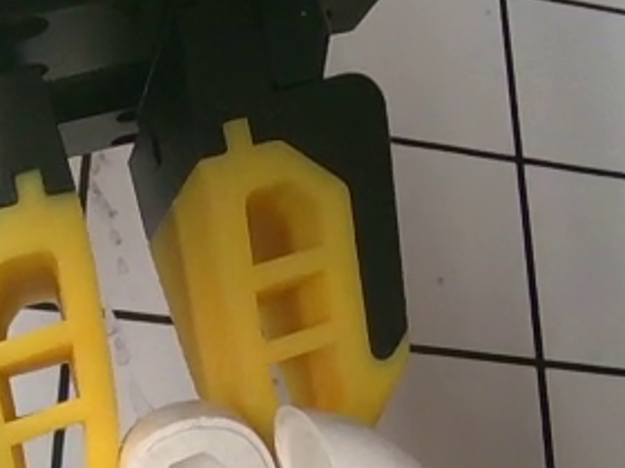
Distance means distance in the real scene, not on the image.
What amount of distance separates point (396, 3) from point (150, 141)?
335 mm

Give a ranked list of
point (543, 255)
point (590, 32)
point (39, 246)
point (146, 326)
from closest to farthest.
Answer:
point (39, 246)
point (146, 326)
point (543, 255)
point (590, 32)

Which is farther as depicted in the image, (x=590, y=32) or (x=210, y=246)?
(x=590, y=32)

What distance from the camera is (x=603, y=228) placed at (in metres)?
0.437

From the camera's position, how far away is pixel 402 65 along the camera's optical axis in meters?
0.440

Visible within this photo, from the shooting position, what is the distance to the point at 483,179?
42.6cm

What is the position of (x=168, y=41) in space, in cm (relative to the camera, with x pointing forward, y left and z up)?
(12.3, 2.0, 2.7)

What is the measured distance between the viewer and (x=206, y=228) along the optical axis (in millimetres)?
123

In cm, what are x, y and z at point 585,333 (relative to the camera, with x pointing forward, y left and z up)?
(40.8, -11.8, -4.5)

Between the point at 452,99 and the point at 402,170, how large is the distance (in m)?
0.051

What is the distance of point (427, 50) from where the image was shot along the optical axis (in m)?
0.449

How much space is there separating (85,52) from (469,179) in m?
0.318

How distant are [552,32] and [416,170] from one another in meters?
0.122

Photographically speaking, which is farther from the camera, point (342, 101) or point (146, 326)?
point (146, 326)

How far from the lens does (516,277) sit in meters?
0.409

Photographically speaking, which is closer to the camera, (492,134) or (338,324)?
(338,324)

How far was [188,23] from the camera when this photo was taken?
0.119 m

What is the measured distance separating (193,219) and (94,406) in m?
0.032

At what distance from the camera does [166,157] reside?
134 mm

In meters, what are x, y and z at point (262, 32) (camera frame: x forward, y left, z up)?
(0.121, 0.007, 0.027)

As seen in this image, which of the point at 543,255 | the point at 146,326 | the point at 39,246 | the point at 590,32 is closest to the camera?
the point at 39,246

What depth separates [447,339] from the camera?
383mm

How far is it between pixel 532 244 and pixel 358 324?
0.309 m
